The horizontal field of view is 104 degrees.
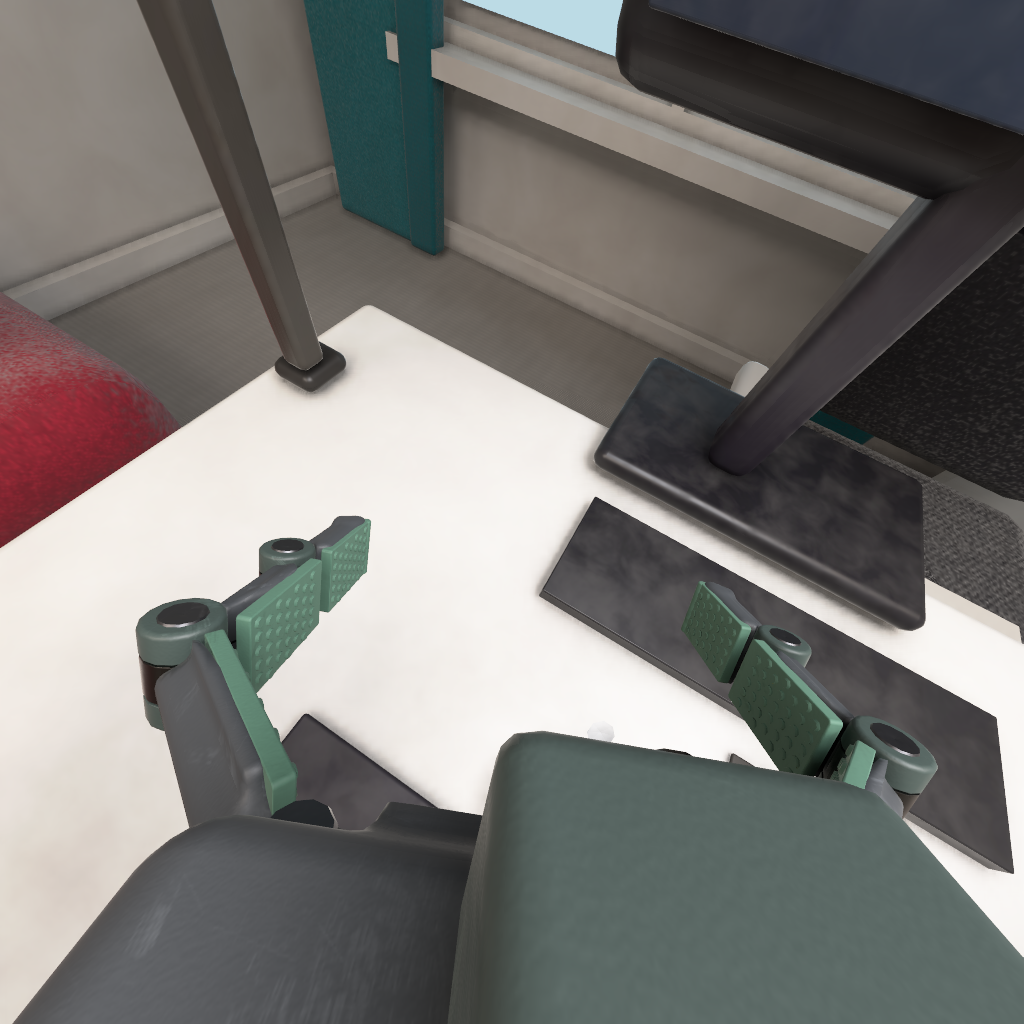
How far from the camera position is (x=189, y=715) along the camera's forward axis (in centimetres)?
7.5

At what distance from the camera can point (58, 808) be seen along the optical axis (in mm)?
313

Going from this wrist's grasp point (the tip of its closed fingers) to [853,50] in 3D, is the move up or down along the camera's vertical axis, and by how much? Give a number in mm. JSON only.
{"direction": "up", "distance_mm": 292}

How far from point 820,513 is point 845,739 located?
534 mm

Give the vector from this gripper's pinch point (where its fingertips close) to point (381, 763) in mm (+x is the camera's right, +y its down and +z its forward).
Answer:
(-125, 198, 187)

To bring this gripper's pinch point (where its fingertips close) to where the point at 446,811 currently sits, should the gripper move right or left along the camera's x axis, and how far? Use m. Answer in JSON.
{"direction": "left", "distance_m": 0.016}

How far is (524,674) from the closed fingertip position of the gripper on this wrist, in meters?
0.28

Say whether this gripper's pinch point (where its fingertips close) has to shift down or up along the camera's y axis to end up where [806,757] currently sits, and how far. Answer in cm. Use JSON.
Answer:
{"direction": "down", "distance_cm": 3.7}

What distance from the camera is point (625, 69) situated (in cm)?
31.5

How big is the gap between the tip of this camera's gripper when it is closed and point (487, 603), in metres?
0.29

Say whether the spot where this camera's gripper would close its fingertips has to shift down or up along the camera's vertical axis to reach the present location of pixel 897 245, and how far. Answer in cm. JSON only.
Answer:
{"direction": "up", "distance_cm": 23.4}

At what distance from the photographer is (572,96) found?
1.42m

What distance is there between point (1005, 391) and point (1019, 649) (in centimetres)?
57.5

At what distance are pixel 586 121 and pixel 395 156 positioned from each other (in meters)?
0.95

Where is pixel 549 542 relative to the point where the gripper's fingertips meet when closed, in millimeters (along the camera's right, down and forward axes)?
(38, 11, 324)

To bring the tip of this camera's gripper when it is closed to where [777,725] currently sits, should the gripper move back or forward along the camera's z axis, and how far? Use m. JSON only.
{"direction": "back", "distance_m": 0.056}

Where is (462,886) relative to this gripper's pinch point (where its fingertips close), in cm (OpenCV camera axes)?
(-1.3, 0.8, -13.2)

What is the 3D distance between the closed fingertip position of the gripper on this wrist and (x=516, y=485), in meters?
0.37

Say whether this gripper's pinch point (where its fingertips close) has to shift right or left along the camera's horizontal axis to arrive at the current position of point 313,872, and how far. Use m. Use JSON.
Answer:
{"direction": "left", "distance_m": 0.026}

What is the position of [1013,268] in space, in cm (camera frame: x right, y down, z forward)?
(83.1, -40.4, 66.2)
